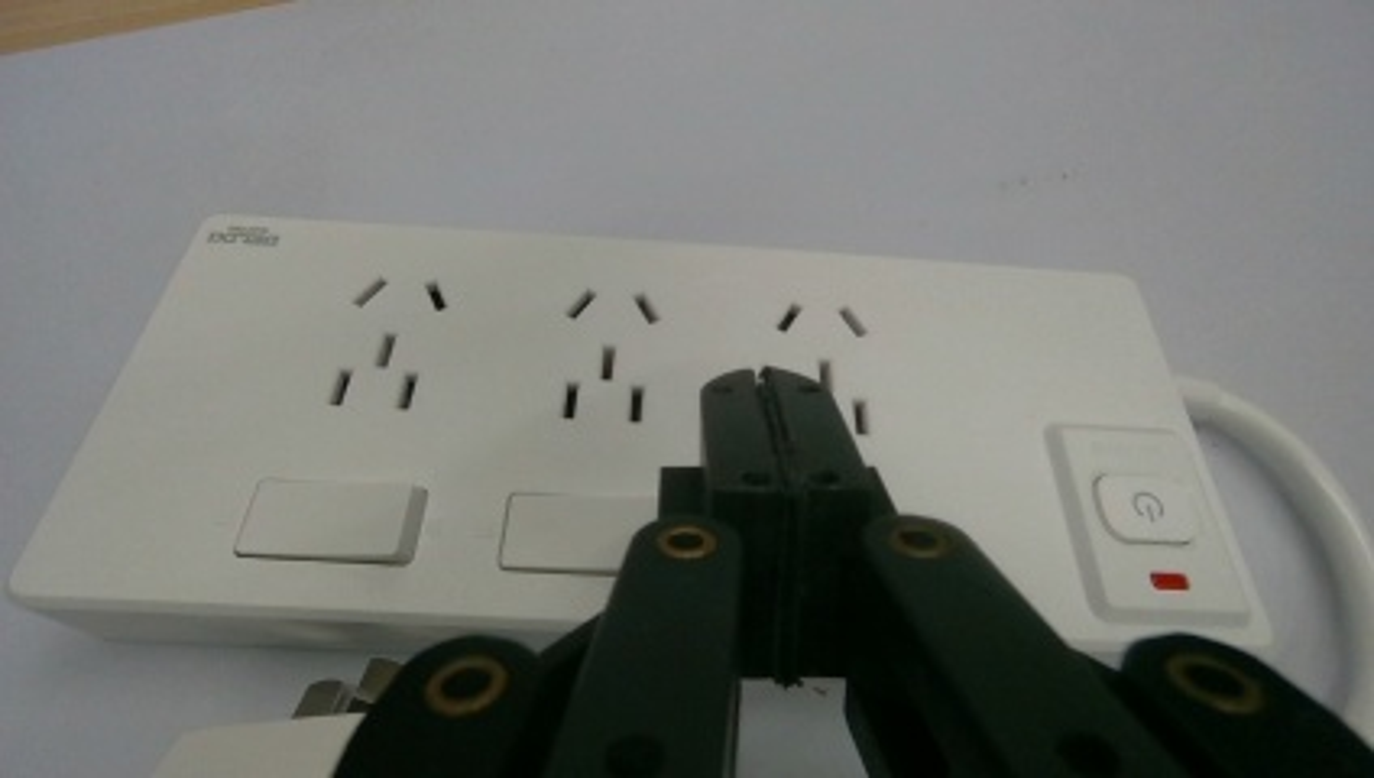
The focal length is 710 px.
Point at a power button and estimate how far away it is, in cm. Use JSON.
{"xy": [1148, 510], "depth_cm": 13.0}
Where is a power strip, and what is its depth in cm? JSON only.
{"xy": [396, 416], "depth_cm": 13.2}
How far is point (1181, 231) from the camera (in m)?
0.207
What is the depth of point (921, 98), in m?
0.232
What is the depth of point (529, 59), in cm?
22.9
